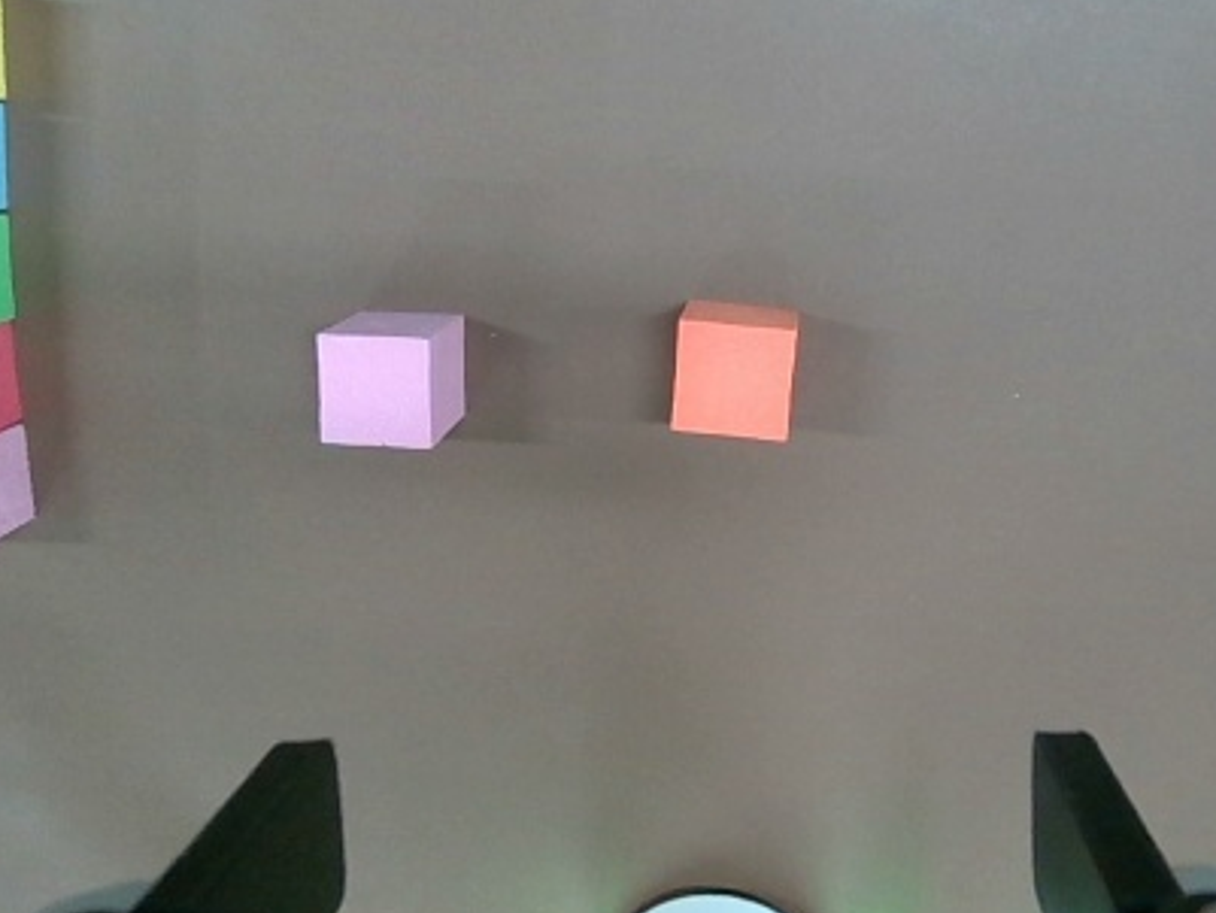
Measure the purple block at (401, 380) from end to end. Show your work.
Physical size ≈ 7.4 cm
Opposite edges: (319, 380), (462, 380)
Apparent size = 462 - 319 = 143 px
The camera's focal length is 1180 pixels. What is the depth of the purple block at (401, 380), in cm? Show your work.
Distance = focal length × physical size / apparent size = 1180 × 7.4 / 143 = 61.1 cm
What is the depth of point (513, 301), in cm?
66.5
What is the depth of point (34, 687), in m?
0.728
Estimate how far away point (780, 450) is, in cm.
67.8
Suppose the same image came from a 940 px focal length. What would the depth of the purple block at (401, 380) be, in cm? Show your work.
Distance = focal length × physical size / apparent size = 940 × 7.4 / 143 = 48.6 cm
